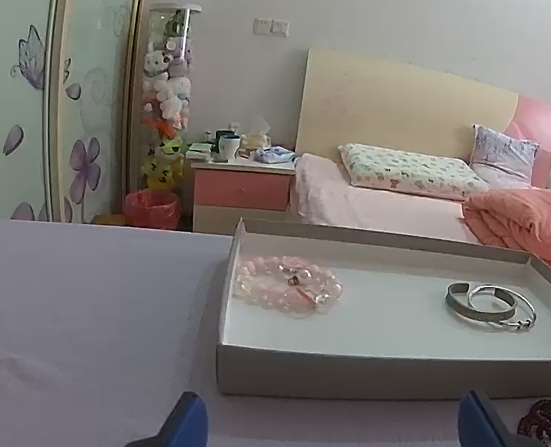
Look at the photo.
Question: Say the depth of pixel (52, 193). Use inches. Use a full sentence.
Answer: In camera coordinates, pixel (52, 193) has a depth of 55.5 in.

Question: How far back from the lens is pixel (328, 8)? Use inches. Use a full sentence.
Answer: The z-distance from the camera to pixel (328, 8) is 80.2 in.

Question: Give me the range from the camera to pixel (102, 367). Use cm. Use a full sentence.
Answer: Relative to the camera, pixel (102, 367) sits at a depth of 24.9 cm.

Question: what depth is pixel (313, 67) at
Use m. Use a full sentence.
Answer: The distance from the camera to pixel (313, 67) is 2.080 m.

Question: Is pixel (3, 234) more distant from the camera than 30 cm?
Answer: Yes.

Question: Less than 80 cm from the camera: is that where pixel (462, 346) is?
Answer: Yes.

